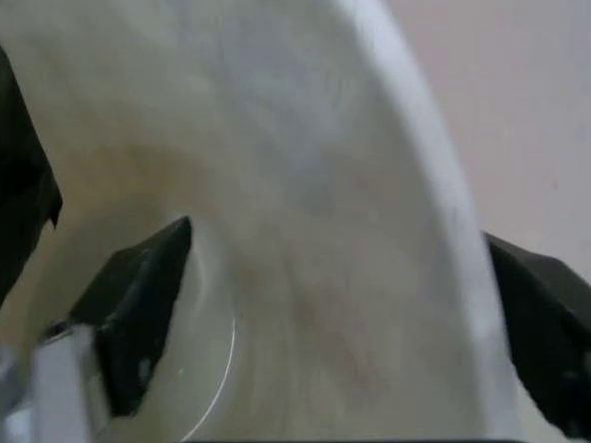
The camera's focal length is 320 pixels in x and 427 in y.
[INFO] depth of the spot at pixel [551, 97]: 228 millimetres
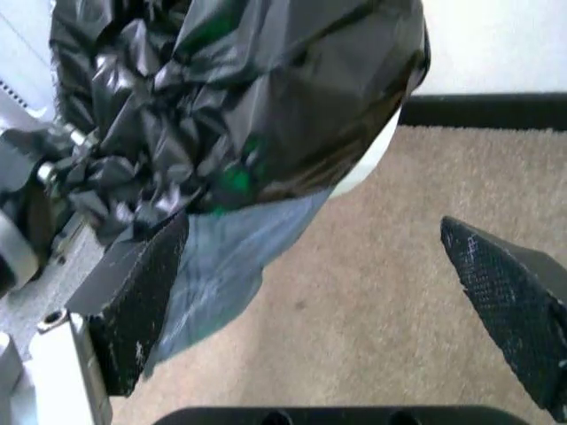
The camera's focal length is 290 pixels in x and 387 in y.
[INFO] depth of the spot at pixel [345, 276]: 474 millimetres
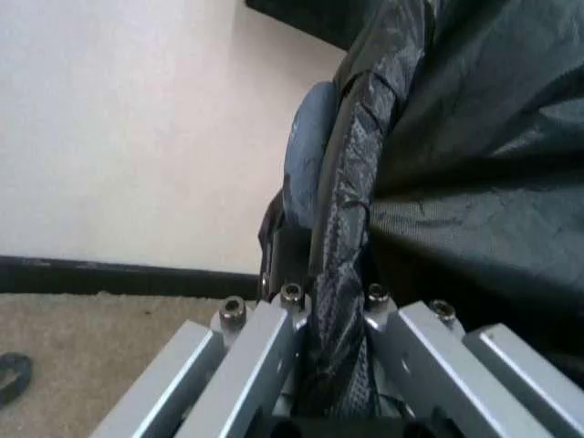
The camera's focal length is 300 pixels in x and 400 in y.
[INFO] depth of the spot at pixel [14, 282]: 441 millimetres
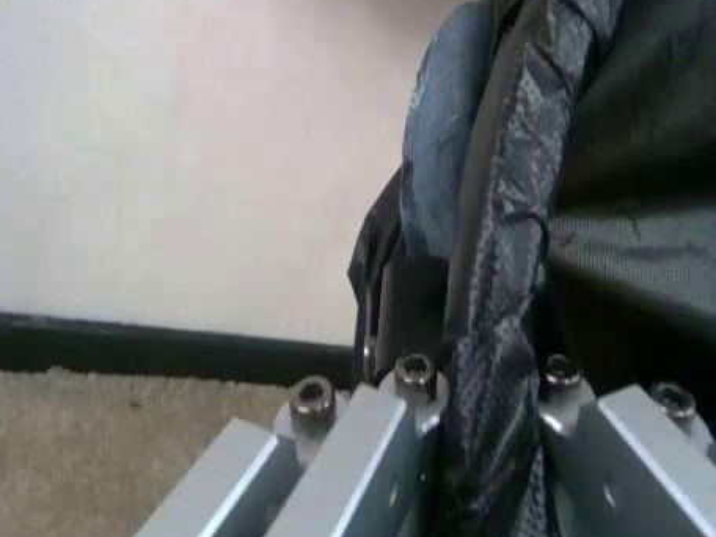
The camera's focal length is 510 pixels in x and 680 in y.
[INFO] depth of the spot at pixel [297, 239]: 536 millimetres
